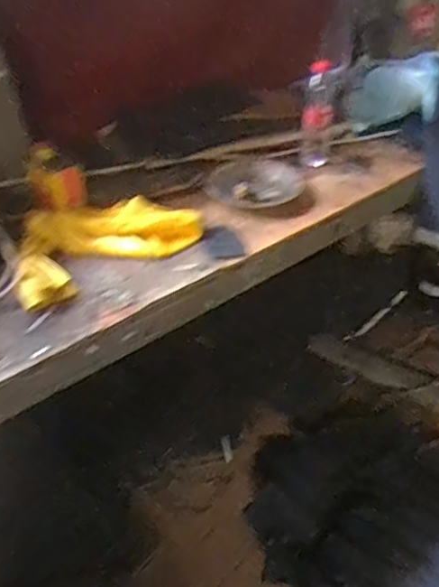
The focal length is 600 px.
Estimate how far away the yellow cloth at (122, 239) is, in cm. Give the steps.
Edges: (13, 293), (199, 213)
Actual span ≈ 36.9 cm
Span in pixels = sqrt((199 - 13)^2 + (293 - 213)^2) = 202 px
Depth = focal length * actual span / span in pixels = 600 * 36.9 / 202 = 109.6 cm
